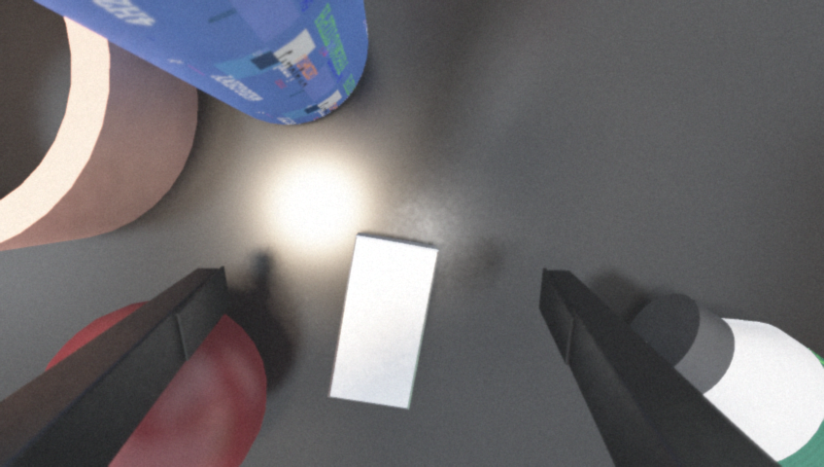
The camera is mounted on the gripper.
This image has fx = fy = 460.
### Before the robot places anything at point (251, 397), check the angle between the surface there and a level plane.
77°

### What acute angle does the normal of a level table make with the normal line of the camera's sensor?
6°

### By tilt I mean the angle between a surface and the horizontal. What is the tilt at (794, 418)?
0°

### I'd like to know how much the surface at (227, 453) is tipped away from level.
63°

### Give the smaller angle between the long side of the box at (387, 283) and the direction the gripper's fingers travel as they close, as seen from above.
80°

